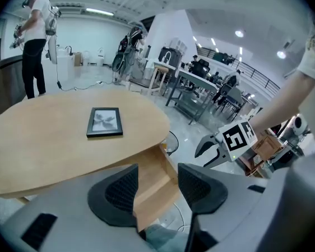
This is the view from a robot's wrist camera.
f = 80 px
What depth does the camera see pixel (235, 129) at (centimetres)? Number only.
15.3
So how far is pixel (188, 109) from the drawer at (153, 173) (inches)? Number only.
59.9
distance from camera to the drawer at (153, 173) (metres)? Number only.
0.322
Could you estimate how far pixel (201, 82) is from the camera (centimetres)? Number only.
116.0
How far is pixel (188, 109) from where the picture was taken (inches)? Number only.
63.1
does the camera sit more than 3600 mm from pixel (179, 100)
no
